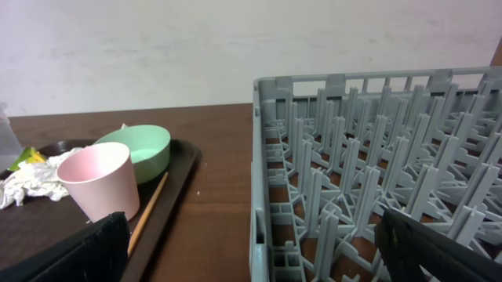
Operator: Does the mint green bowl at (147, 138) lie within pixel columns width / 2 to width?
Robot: no
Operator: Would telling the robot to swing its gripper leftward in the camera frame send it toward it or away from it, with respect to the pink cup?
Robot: toward it
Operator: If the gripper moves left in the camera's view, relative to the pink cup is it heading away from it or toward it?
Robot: toward it
